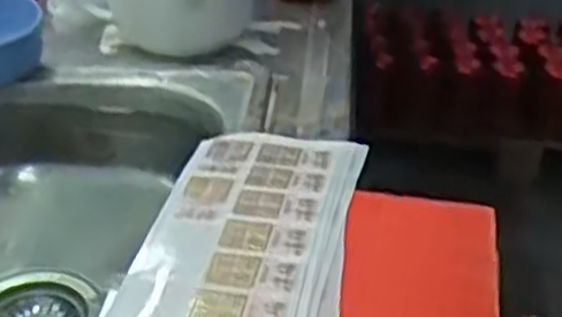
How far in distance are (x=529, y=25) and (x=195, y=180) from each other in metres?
1.616

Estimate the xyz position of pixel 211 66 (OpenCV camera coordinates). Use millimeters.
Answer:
(-66, -87, 843)

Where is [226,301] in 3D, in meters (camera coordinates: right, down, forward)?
(-0.033, 0.087, 0.545)

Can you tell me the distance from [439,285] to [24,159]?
0.459 meters

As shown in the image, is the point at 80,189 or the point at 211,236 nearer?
the point at 211,236

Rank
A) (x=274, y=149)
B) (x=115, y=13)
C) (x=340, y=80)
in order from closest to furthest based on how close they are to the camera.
(x=274, y=149) < (x=340, y=80) < (x=115, y=13)

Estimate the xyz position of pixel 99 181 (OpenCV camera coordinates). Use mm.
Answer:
(-164, 21, 807)

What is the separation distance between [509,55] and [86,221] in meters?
1.407

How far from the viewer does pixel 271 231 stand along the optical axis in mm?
600

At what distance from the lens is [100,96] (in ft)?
2.796

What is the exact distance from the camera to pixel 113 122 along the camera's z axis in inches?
34.30

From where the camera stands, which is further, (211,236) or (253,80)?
(253,80)

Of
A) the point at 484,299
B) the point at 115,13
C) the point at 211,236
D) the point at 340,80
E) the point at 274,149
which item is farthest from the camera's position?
the point at 115,13

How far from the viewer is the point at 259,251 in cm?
58.1

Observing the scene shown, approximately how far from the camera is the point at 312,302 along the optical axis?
1.743 feet

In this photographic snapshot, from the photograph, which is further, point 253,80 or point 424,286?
point 253,80

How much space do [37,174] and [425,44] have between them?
119.9 centimetres

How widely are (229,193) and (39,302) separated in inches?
7.59

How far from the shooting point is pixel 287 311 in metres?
0.527

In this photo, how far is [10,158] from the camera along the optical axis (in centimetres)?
84.6

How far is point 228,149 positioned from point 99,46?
10.81 inches

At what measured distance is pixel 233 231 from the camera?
606mm

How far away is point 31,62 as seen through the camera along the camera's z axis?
33.00 inches
